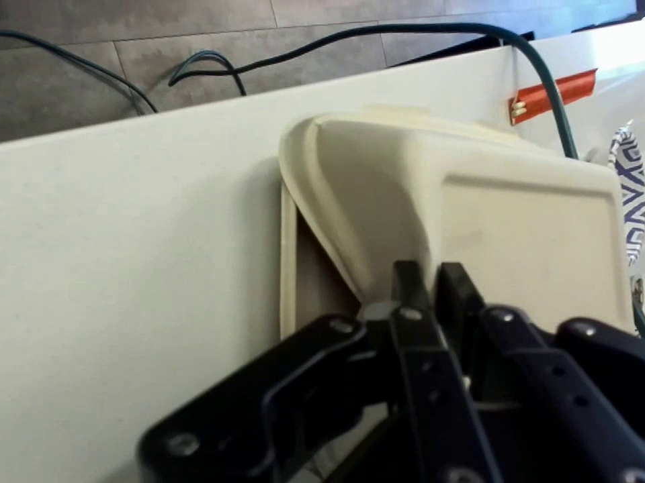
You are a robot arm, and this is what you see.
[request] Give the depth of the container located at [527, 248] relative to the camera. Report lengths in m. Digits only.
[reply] 0.202
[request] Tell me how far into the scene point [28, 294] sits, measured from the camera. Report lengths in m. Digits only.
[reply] 0.152
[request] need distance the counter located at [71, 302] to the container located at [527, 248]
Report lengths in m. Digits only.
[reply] 0.171
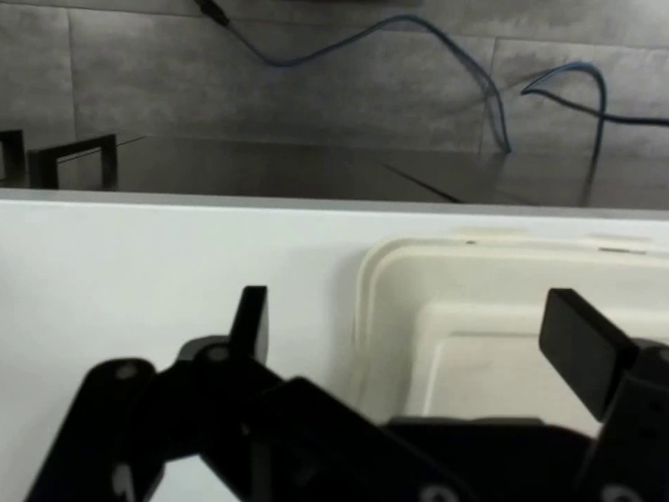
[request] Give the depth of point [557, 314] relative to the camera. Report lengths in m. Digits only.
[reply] 0.155
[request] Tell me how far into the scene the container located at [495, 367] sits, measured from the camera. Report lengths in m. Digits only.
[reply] 0.294
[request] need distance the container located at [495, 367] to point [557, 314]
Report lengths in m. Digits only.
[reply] 0.149
